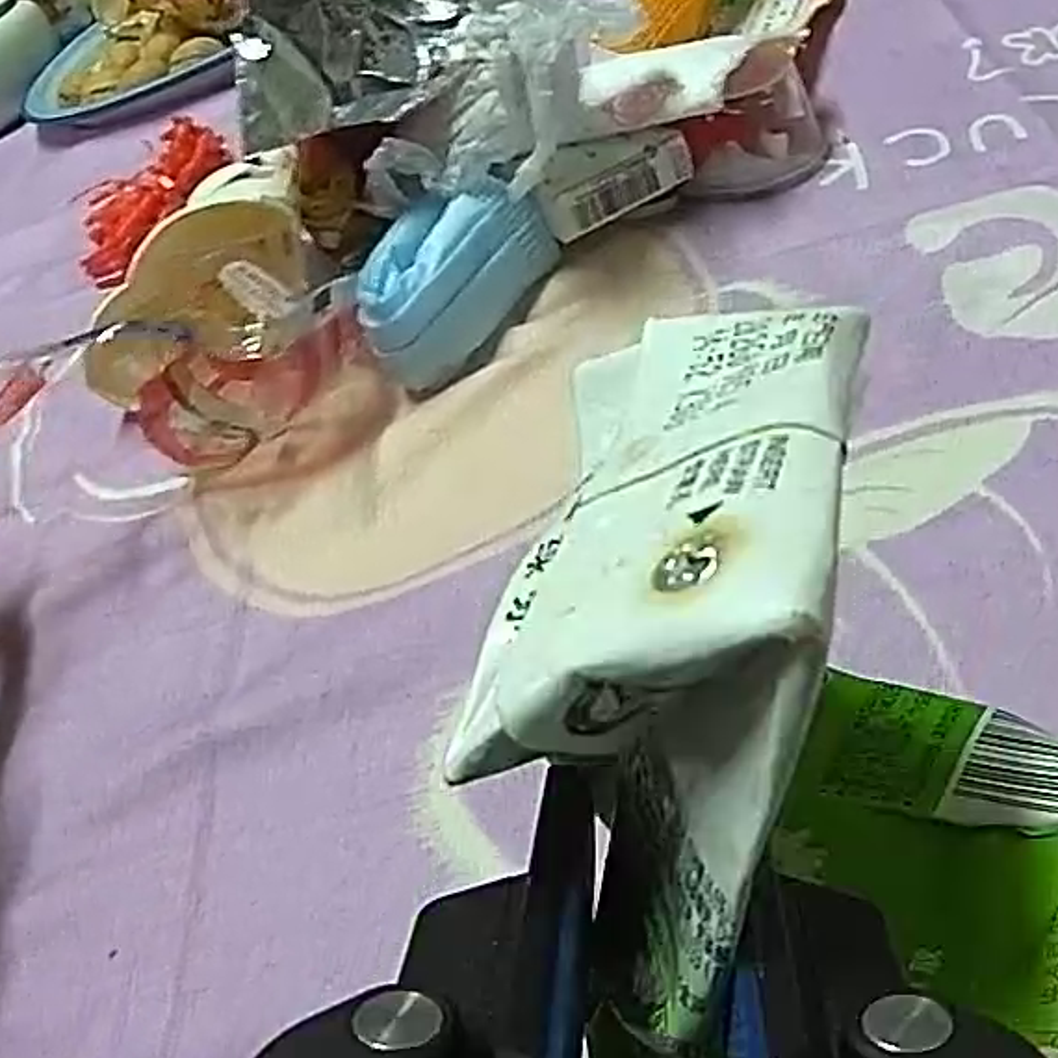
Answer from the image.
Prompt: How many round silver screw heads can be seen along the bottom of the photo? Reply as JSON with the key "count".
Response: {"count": 2}

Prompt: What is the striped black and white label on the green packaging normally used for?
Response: It is a barcode, which is scanned to identify a product.

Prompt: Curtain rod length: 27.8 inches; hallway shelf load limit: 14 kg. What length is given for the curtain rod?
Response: The curtain rod's length is given as 27.8 inches.

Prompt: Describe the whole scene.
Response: A black gripper holds a crumpled white drink carton above a purple patterned cloth. Behind it is a pile of mixed items, including a light blue folded item, clear and silver plastic, and something bright red and stringy. A green package lies at the lower right, and part of a blue-rimmed plate of food shows at the upper left.

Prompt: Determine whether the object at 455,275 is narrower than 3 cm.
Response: No.

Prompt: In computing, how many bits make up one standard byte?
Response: Eight bits

